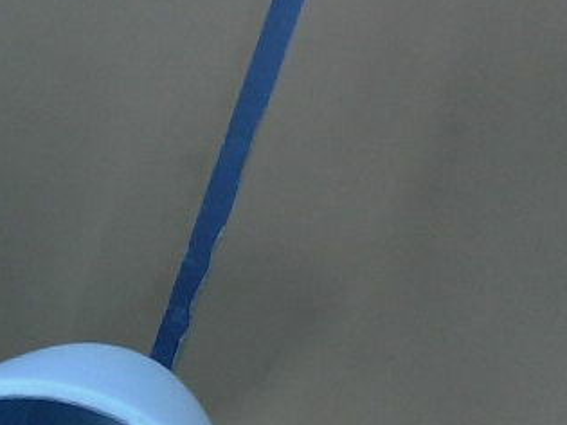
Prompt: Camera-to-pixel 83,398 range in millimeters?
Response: The camera sees pixel 83,398 at a depth of 143 mm.

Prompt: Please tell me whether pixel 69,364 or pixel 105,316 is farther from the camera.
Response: In this photo, of pixel 69,364 and pixel 105,316, the more distant one is pixel 105,316.

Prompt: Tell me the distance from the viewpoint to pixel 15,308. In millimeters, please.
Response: In camera coordinates, pixel 15,308 has a depth of 256 mm.

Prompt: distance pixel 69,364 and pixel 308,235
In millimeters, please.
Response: The actual distance between pixel 69,364 and pixel 308,235 is close to 116 mm.

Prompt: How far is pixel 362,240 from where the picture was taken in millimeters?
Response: In this image, the depth of pixel 362,240 is roughly 283 mm.

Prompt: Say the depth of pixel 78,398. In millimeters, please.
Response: From where the picture was taken, pixel 78,398 is about 143 mm away.

